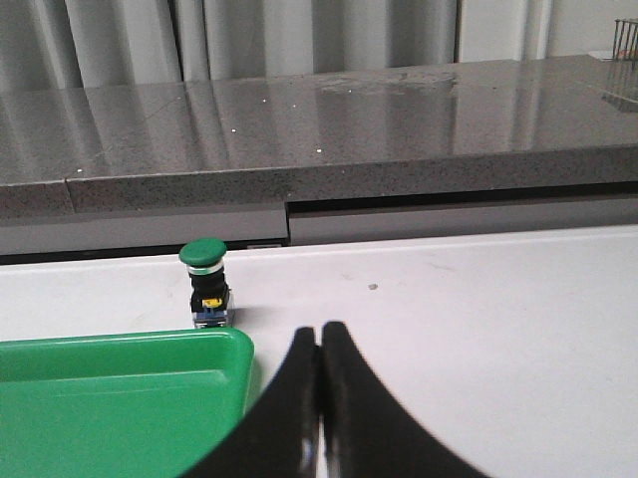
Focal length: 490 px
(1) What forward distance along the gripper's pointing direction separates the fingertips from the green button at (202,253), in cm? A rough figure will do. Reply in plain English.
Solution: Measured along the approach axis, the fingertips are short of the green button at (202,253) by 27 centimetres.
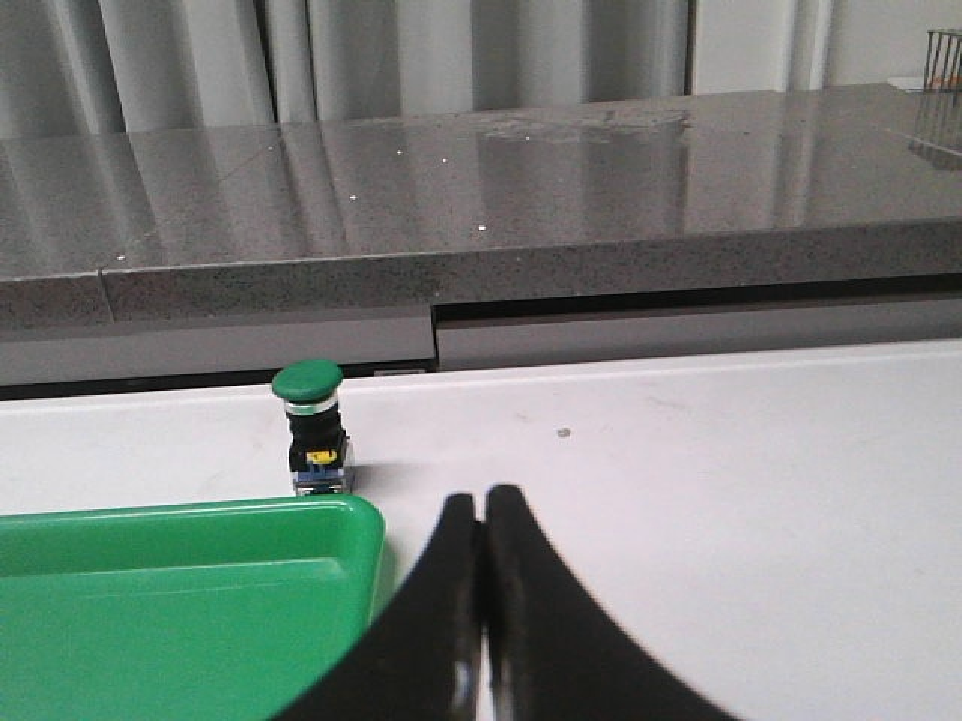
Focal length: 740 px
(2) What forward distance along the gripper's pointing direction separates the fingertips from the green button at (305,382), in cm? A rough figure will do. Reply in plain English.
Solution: Measured along the approach axis, the fingertips are short of the green button at (305,382) by 27 centimetres.
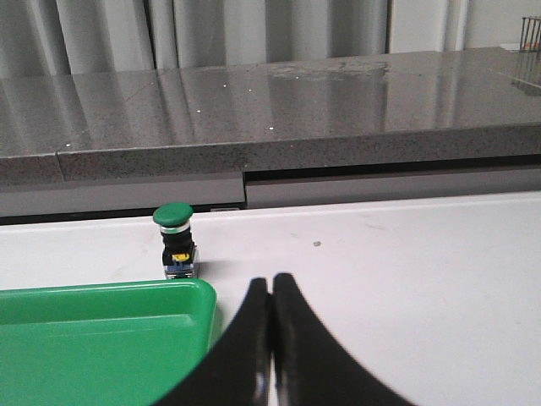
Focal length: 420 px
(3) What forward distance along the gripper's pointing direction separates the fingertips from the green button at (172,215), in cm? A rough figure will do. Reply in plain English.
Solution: Measured along the approach axis, the fingertips are short of the green button at (172,215) by 27 centimetres.
